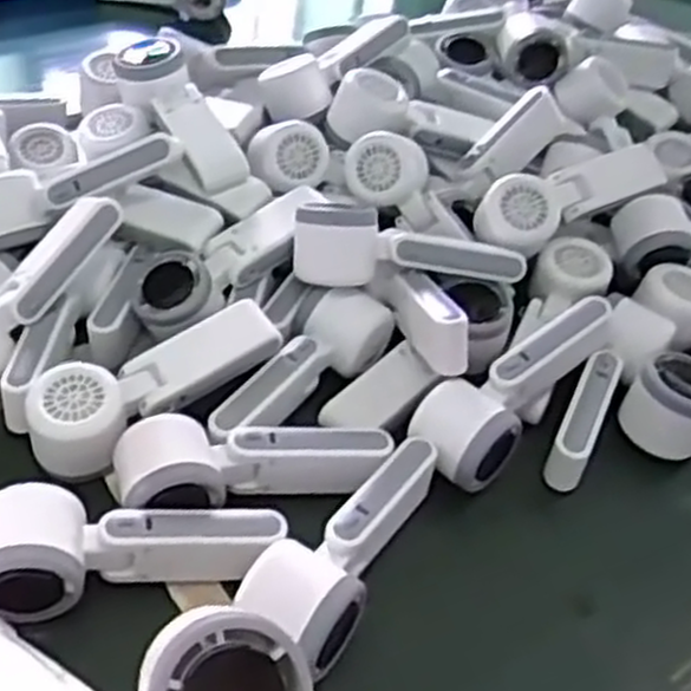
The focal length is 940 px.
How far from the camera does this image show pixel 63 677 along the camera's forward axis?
1.540 ft

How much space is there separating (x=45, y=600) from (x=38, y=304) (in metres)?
0.207

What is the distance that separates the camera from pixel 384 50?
84.8 cm

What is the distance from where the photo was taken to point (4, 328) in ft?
2.012

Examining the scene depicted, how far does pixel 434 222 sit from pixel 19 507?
14.68 inches

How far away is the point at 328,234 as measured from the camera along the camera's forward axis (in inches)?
26.09

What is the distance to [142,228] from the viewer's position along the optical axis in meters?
0.705

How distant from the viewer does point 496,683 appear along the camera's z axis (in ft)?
1.748

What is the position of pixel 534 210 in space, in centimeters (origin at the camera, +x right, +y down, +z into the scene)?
(14.2, -10.2, 70.3)

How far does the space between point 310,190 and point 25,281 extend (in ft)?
0.731

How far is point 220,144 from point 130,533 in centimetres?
31.7

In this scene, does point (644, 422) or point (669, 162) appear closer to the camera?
point (644, 422)

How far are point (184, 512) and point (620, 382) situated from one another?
328mm

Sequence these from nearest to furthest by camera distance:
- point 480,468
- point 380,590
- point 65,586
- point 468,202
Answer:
1. point 65,586
2. point 380,590
3. point 480,468
4. point 468,202

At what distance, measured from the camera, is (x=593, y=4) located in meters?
1.010

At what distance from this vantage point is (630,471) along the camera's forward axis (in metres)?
0.661

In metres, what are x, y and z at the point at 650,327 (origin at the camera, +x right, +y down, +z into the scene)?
(0.220, -0.014, 0.684)

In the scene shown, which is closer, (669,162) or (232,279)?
(232,279)

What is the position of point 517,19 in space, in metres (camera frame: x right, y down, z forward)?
(0.166, -0.313, 0.884)

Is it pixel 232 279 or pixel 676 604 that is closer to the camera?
pixel 676 604

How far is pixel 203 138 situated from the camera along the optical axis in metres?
0.710

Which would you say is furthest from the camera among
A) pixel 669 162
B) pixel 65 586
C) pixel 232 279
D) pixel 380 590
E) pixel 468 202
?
pixel 669 162

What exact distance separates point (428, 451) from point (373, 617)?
0.107 metres
